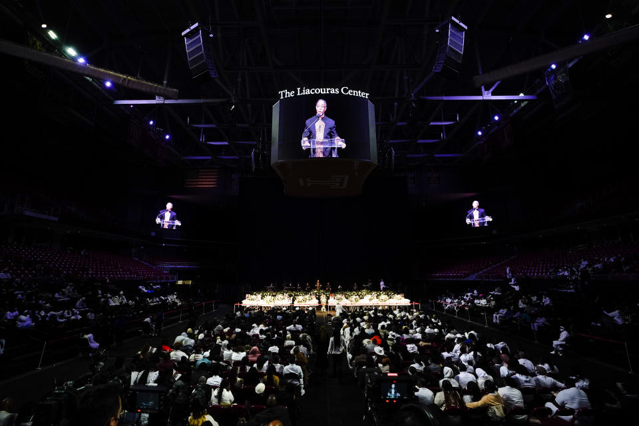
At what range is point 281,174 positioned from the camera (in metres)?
14.4

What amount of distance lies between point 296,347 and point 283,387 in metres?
2.52

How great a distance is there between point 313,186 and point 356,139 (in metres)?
6.08

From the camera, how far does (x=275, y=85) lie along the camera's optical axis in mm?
17672

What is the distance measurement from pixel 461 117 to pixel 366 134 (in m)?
12.8

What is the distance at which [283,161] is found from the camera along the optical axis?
39.2ft

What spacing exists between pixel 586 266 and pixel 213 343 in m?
19.0

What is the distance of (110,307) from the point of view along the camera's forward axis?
14.2 meters

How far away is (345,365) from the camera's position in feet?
34.0

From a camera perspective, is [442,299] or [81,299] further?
[442,299]

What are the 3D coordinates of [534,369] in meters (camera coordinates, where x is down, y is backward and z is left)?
(3.54, -7.02, -4.86)

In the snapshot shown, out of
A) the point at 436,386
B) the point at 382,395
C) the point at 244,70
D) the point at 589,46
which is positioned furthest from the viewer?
the point at 244,70

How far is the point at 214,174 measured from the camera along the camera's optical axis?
2711cm

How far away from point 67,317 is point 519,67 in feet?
58.3

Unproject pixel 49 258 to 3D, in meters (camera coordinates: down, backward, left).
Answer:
(2.66, -18.17, 15.77)

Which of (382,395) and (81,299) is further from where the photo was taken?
(81,299)

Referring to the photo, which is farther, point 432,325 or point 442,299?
point 442,299

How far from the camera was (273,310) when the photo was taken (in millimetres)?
14977

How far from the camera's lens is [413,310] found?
62.3ft

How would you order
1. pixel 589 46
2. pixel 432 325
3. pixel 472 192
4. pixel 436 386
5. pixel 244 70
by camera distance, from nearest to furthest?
pixel 436 386
pixel 589 46
pixel 432 325
pixel 244 70
pixel 472 192

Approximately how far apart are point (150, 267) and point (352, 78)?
22511 mm

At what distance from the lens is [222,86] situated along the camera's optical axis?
1418cm

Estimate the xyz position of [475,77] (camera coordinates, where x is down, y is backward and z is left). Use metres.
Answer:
(-4.22, -9.70, -4.86)
